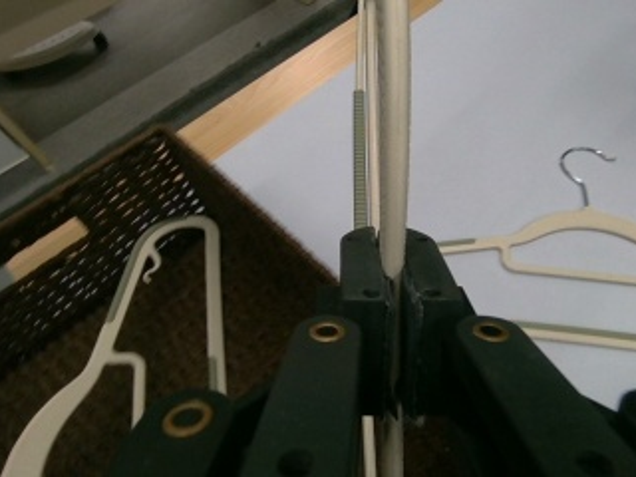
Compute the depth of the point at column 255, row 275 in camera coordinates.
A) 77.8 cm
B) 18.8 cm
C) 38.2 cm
C
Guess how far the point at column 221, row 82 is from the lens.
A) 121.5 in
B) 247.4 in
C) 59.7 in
C
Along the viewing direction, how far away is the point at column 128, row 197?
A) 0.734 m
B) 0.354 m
B
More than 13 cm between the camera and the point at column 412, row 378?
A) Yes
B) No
B
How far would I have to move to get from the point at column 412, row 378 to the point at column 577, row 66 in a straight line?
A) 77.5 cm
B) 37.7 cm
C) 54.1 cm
C
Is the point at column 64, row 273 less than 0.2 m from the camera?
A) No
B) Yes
A
